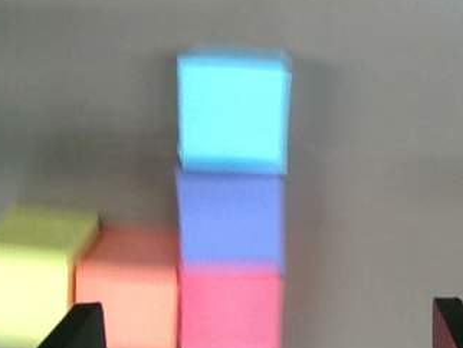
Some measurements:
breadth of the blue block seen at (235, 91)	0.061 metres
